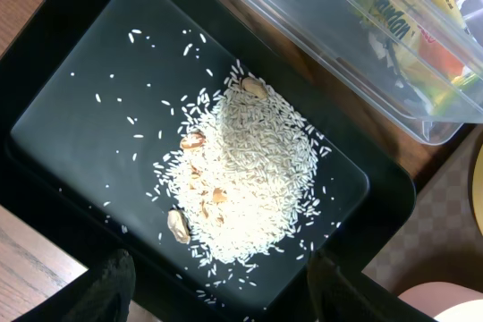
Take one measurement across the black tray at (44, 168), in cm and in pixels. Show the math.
Real size: about 24.8 cm
Edge pixels: (21, 35), (300, 251)
Apparent size = sqrt((300 - 21)^2 + (251 - 35)^2) = 353 px
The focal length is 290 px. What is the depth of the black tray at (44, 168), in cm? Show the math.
Distance = focal length * real size / apparent size = 290 * 24.8 / 353 = 20.4 cm
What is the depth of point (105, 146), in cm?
22.1
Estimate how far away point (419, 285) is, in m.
0.25
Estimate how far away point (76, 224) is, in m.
0.21
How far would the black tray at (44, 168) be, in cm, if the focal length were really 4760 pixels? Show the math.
Distance = focal length * real size / apparent size = 4760 * 24.8 / 353 = 334.4 cm
